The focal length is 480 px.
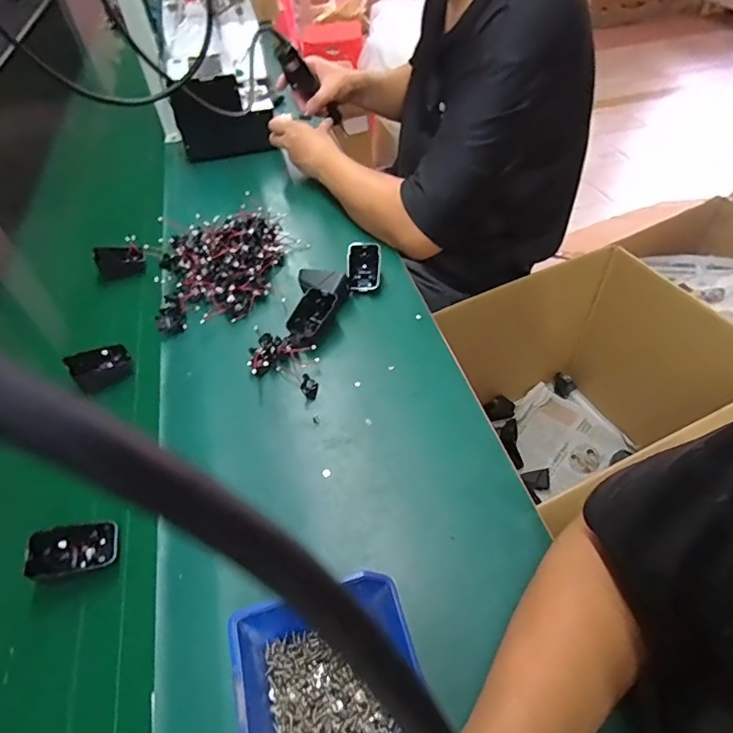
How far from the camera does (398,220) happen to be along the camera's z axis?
0.69 meters

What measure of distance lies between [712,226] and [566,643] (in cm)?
161.0

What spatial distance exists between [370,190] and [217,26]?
75.9 cm

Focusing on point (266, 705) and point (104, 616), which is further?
point (104, 616)

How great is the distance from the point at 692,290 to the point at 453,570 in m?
1.33

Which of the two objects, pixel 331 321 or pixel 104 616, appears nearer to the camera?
pixel 104 616

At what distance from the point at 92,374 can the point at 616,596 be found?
57.1 cm

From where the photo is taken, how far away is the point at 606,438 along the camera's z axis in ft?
3.56

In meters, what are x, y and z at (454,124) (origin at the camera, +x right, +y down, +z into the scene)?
(0.114, -0.315, 0.622)

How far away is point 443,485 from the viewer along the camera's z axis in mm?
466

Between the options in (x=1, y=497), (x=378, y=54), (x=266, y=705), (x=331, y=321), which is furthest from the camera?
(x=378, y=54)

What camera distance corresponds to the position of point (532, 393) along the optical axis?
45.48 inches

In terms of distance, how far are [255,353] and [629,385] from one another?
0.80 metres

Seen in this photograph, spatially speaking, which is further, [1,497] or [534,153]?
[534,153]

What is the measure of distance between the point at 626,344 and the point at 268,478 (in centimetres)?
79.6

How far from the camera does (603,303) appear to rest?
97.8 cm

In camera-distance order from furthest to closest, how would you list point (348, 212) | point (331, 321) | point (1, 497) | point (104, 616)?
point (348, 212)
point (331, 321)
point (1, 497)
point (104, 616)

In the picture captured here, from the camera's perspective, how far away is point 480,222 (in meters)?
0.81

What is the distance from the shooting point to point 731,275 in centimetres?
136.5

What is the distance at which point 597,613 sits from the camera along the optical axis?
0.958 feet

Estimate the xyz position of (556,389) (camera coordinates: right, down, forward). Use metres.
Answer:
(0.465, 0.057, 1.170)

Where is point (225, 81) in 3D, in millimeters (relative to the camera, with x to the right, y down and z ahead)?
(-254, -512, 861)

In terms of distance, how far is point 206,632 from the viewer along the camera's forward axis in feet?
1.28
